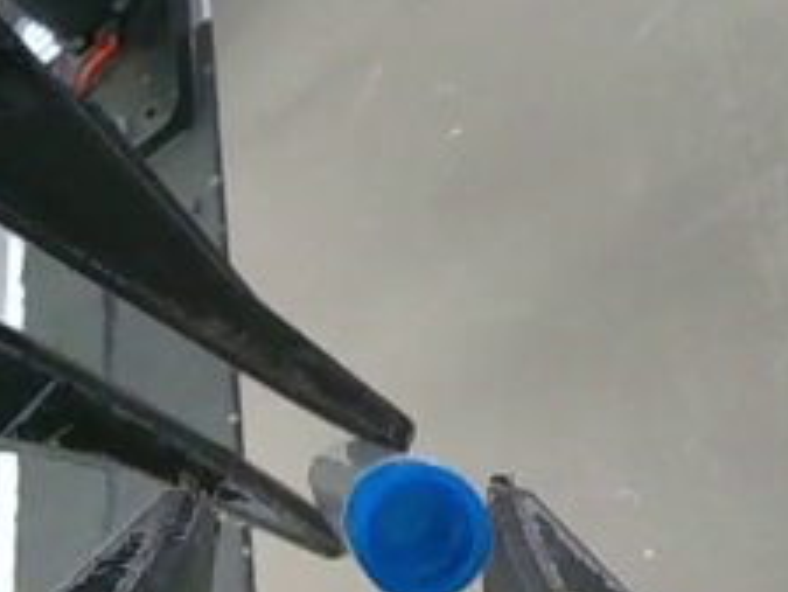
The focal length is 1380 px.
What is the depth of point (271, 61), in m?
0.504
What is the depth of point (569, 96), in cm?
38.6
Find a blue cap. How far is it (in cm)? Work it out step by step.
Pixel: (418, 520)
Edge pixels: (344, 528), (488, 528)
Span in the image = 488 - 344 = 144 px
Real span ~ 1.3 cm
Depth = focal length * real span / span in the image = 1380 * 1.3 / 144 = 12.5 cm
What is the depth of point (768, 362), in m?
0.312
